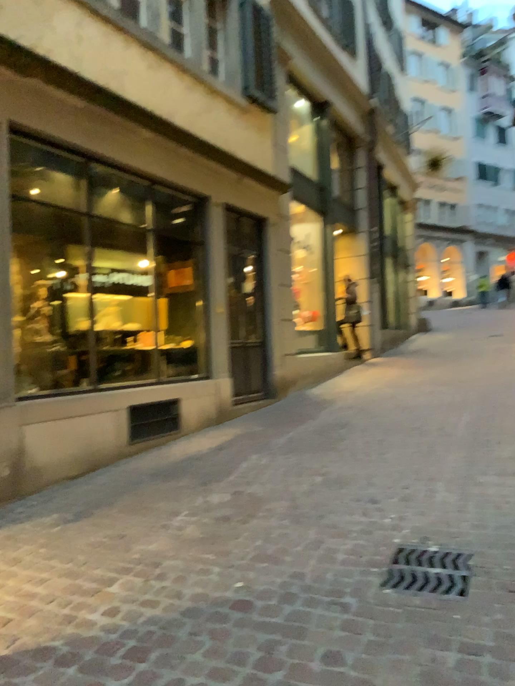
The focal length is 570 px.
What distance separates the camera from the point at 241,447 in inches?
192

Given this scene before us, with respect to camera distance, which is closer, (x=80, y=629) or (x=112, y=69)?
(x=80, y=629)

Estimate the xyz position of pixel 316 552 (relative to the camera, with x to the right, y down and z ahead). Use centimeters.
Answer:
(30, 108, 285)

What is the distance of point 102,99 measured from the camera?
4625 mm

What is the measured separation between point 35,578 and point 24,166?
297 cm

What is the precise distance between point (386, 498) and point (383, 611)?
4.22 feet

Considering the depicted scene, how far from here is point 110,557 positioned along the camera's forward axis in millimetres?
2895

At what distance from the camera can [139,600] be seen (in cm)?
246

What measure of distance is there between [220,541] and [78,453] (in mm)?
1852

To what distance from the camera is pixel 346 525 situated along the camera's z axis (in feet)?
10.4

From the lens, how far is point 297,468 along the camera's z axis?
167 inches

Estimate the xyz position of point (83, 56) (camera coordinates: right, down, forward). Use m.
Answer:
(-1.39, -2.24, 4.57)

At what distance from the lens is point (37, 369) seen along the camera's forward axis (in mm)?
4449

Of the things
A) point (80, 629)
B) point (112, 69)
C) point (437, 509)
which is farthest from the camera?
point (112, 69)

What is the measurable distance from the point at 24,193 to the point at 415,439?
11.9ft

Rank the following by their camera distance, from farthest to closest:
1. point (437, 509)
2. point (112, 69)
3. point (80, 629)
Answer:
point (112, 69) > point (437, 509) > point (80, 629)

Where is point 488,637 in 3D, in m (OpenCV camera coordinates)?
(0.84, 1.09, 2.06)

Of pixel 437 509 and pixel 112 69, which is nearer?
pixel 437 509

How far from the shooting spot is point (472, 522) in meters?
3.08

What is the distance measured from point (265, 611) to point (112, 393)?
2.86 meters

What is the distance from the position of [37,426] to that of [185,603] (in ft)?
7.32

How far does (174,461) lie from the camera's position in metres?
4.59
